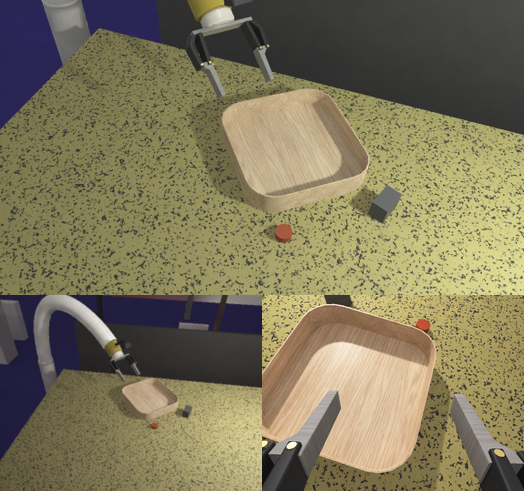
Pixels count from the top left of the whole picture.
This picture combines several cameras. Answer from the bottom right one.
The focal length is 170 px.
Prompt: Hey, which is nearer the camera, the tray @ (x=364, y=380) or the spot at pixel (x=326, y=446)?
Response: the spot at pixel (x=326, y=446)

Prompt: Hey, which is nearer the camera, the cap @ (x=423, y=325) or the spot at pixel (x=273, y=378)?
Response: the spot at pixel (x=273, y=378)

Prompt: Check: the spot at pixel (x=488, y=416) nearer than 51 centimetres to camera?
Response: yes

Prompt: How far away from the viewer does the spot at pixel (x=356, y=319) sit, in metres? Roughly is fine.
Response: approx. 0.31 metres

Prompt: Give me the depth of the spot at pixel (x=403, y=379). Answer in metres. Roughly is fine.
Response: approx. 0.29 metres

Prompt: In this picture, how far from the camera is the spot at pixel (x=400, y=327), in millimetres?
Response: approx. 297 millimetres

